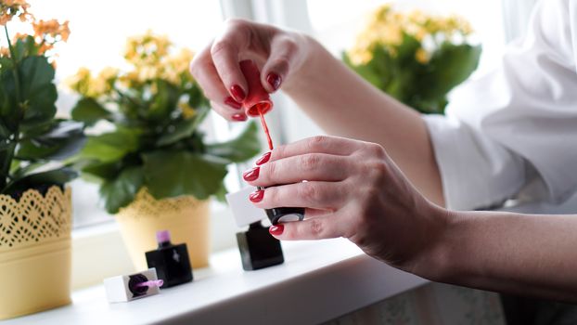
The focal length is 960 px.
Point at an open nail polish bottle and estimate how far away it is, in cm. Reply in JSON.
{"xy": [255, 234], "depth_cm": 98.6}
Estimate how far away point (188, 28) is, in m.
1.401
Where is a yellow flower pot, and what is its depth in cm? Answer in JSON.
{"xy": [165, 219], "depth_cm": 113.1}
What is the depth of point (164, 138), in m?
1.133
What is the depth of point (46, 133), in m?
0.993
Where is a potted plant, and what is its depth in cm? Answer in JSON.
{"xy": [154, 147], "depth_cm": 114.5}
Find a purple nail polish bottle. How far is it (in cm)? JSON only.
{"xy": [170, 261], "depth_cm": 97.6}
